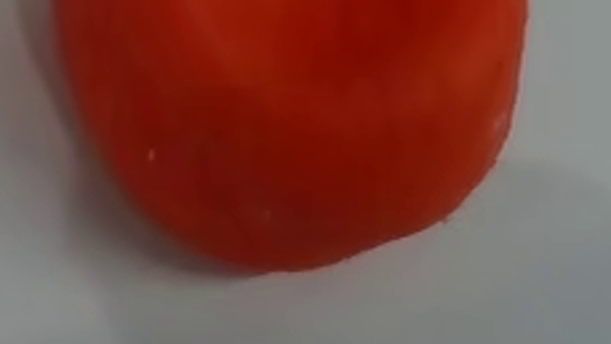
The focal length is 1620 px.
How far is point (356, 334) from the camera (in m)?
0.294
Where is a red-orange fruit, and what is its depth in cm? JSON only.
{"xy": [292, 25], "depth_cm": 25.6}
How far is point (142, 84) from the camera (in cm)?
25.5
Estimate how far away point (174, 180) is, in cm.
26.2
